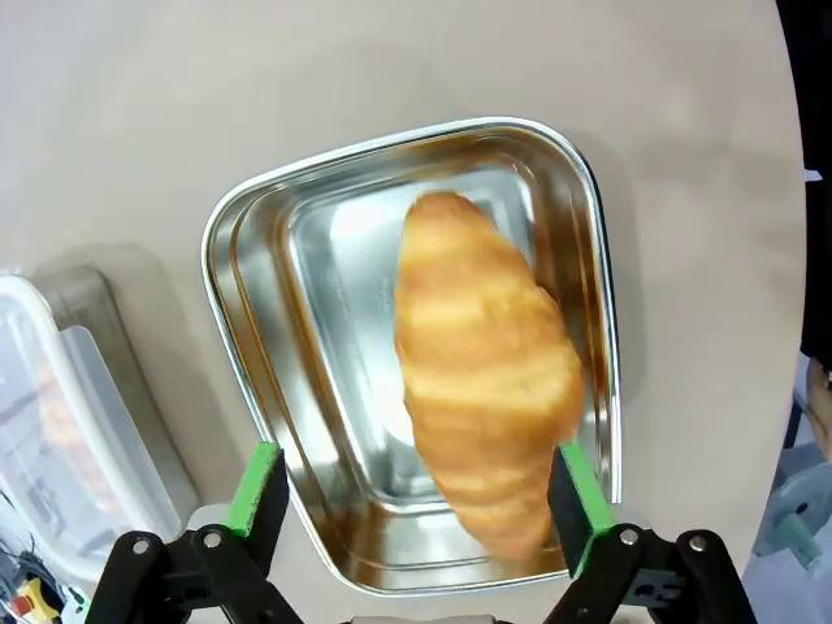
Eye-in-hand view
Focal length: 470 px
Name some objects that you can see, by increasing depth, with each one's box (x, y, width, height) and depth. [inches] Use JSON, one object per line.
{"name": "croissant", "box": [395, 192, 187, 367], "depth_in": 5.9}
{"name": "silver metal tray", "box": [30, 266, 169, 268], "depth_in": 7.3}
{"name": "silver metal tray", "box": [203, 118, 418, 475], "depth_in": 7.5}
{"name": "clear plastic container", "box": [0, 276, 183, 306], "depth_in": 9.3}

